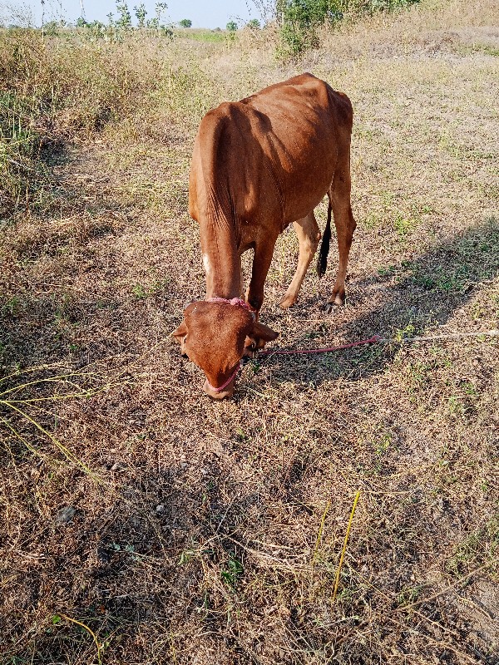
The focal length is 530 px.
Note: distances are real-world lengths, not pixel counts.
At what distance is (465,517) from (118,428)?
212 cm

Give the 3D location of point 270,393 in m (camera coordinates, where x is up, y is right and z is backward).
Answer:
(-0.43, 0.15, -3.70)

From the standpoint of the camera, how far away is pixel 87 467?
3.09 metres

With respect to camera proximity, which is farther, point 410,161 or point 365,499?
point 410,161

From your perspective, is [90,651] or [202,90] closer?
[90,651]

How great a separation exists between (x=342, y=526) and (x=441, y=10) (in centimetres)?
1854

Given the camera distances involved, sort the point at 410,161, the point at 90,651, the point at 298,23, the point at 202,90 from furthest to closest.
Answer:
the point at 298,23 → the point at 202,90 → the point at 410,161 → the point at 90,651

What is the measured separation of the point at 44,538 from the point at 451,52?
1436cm

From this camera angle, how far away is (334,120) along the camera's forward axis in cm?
445

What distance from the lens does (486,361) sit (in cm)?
402

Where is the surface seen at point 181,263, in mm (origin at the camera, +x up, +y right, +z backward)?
(684, -668, -5199)

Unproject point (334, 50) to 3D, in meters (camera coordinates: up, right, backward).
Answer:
(7.10, 2.14, -13.27)

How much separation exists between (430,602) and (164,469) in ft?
5.17

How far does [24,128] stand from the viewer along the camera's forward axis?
23.5 feet

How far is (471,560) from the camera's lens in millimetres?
2646

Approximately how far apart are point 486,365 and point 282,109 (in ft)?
8.13

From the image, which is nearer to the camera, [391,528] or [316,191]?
[391,528]

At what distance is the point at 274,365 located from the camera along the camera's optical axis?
3949 mm

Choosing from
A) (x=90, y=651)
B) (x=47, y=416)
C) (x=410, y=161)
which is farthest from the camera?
(x=410, y=161)

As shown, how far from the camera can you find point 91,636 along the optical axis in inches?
91.8

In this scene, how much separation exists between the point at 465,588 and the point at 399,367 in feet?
5.61

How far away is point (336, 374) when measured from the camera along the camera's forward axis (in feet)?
12.8

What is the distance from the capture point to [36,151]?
708cm
